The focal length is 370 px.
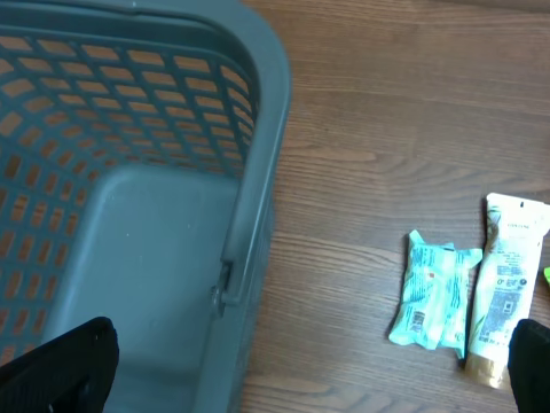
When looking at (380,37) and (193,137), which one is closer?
(193,137)

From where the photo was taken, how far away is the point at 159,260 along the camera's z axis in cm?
45.1

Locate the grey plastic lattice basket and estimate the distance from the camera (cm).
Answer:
(252,172), 18.9 cm

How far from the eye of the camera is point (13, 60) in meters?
0.301

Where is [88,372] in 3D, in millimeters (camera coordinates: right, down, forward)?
(-41, 37, 86)

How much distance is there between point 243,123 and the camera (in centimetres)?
31.6

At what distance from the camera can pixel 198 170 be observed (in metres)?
0.456

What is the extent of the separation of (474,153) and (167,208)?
1.287 feet

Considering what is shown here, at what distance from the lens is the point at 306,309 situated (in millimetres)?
437

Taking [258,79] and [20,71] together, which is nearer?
[258,79]

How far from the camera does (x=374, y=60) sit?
1.676ft

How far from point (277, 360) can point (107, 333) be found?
0.365 meters

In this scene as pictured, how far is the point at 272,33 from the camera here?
0.695 ft

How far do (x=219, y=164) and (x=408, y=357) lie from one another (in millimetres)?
305

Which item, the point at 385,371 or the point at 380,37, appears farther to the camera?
the point at 380,37

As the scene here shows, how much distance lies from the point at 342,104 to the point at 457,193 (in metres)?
0.191

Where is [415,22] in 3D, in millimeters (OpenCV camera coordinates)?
(202, -265, 518)

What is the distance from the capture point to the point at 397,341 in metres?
0.397
